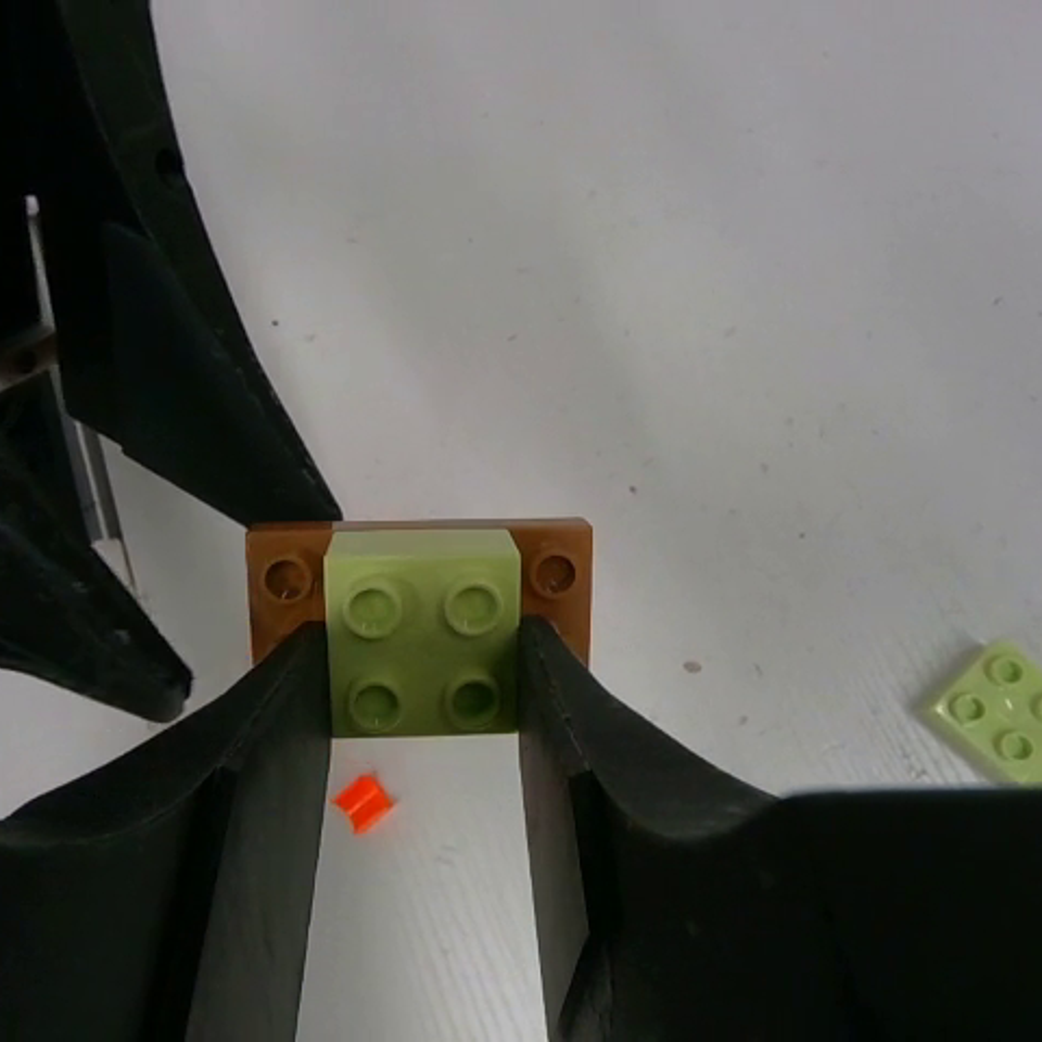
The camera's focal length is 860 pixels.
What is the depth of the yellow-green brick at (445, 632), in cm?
13.8
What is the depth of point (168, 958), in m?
0.063
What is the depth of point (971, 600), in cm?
28.7
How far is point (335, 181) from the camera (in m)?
0.413
